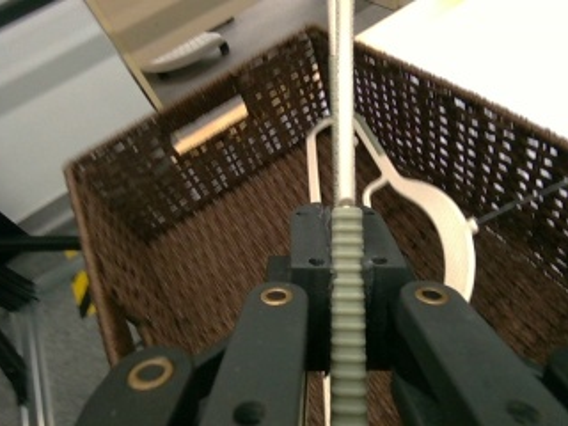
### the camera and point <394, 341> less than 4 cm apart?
No.

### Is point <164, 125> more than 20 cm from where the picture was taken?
Yes.

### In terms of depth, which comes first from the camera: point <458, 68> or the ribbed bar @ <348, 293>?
The ribbed bar @ <348, 293>.

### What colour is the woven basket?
Dark brown

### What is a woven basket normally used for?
Storing or carrying things

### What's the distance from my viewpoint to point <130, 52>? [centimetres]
129.7 cm.

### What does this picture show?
A dark robot gripper with a pale ribbed rod along its middle is held over a brown woven basket with a whitish curved object, possibly a hanger, inside.

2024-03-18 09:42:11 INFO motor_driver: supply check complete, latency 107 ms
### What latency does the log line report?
The log line reports a latency of 107 ms.

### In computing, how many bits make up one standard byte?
Eight

